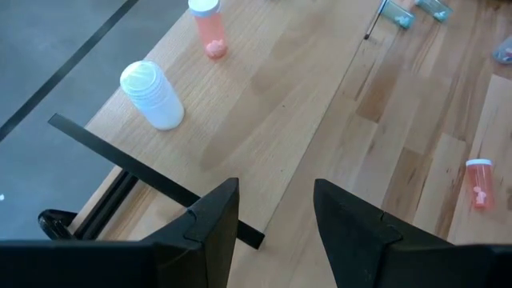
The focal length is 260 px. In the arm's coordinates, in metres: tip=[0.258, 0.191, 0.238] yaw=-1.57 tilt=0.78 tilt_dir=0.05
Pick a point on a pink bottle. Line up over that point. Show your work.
Pink bottle: at (214, 37)
Where the gripper would land: (276, 239)
Offset right in the image ≈ -0.055 m
Offset up in the image ≈ 0.171 m
Image right, in the arm's axes = (cos(yaw), sin(yaw)) = (cos(-1.57), sin(-1.57)) = (0.001, -1.000)
Image up, in the arm's axes = (-sin(yaw), cos(yaw)) = (1.000, 0.001)
Move = offset right × image right + offset up × image up = -0.055 × (0.001, -1.000) + 0.171 × (1.000, 0.001) = (0.171, 0.055) m
Target = tip + move = (0.258, 0.191) + (0.171, 0.055) = (0.429, 0.246) m
Length of the move = √(0.171² + 0.055²) = 0.180 m
Lined up before the move (within 0.02 m)? 0.180 ≥ 0.02, so no
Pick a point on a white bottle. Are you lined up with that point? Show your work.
White bottle: at (146, 86)
Where the gripper would land: (276, 239)
Offset right in the image ≈ -0.095 m
Offset up in the image ≈ 0.093 m
Image right, in the arm's axes = (cos(yaw), sin(yaw)) = (cos(-1.57), sin(-1.57)) = (0.001, -1.000)
Image up, in the arm's axes = (-sin(yaw), cos(yaw)) = (1.000, 0.001)
Move = offset right × image right + offset up × image up = -0.095 × (0.001, -1.000) + 0.093 × (1.000, 0.001) = (0.093, 0.095) m
Target = tip + move = (0.258, 0.191) + (0.093, 0.095) = (0.351, 0.286) m
Length of the move = √(0.093² + 0.095²) = 0.133 m
Lined up (within 0.02 m)? 0.133 ≥ 0.02, so no
